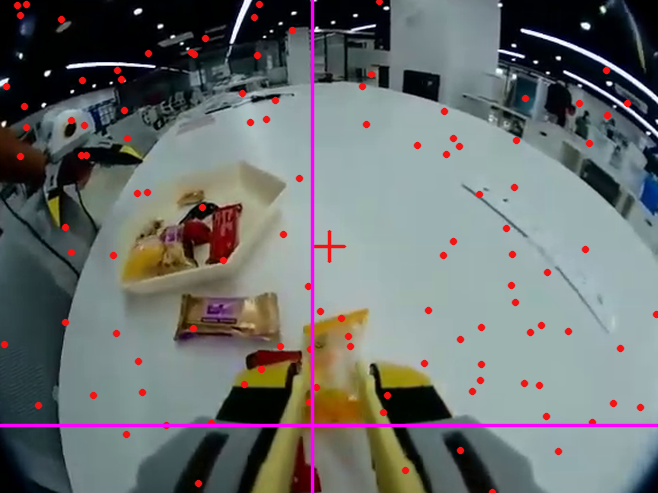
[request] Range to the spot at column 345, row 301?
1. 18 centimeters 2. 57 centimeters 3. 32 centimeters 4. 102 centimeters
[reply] 1. 18 centimeters
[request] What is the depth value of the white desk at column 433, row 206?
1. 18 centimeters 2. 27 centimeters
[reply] 2. 27 centimeters
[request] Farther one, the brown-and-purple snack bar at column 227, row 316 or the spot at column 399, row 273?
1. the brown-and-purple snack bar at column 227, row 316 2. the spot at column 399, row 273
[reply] 2. the spot at column 399, row 273
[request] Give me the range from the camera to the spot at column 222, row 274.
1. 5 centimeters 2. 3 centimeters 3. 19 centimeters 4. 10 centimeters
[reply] 3. 19 centimeters
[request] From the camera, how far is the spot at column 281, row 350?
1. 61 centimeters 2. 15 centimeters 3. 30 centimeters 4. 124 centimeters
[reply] 2. 15 centimeters
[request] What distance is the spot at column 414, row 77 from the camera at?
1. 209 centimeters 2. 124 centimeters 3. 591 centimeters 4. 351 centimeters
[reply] 1. 209 centimeters
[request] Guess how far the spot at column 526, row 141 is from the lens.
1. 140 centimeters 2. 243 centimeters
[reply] 1. 140 centimeters
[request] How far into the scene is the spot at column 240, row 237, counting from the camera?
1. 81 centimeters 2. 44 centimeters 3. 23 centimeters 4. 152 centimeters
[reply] 3. 23 centimeters
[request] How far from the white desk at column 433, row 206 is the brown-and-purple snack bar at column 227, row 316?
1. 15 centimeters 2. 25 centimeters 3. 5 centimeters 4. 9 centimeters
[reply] 2. 25 centimeters
